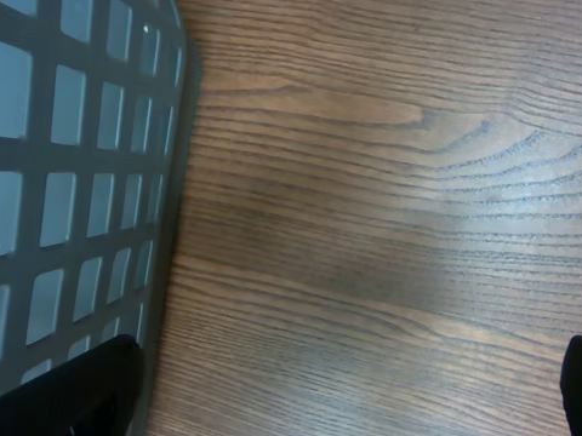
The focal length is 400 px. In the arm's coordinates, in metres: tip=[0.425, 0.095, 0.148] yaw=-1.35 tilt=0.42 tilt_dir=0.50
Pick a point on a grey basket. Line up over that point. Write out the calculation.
Grey basket: at (78, 84)
Where the gripper would land: (376, 259)
Offset right in the image ≈ -0.102 m
Offset up in the image ≈ 0.079 m
Image right, in the arm's axes = (cos(yaw), sin(yaw)) = (cos(-1.35), sin(-1.35)) = (0.219, -0.976)
Image up, in the arm's axes = (-sin(yaw), cos(yaw)) = (0.976, 0.219)
Move = offset right * image right + offset up * image up = -0.102 * (0.219, -0.976) + 0.079 * (0.976, 0.219) = (0.055, 0.117) m
Target = tip + move = (0.425, 0.095) + (0.055, 0.117) = (0.480, 0.212) m
Length of the move = sqrt(0.055^2 + 0.117^2) = 0.129 m
Lined up before moving (within 0.02 m)? 0.129 >= 0.02, so no
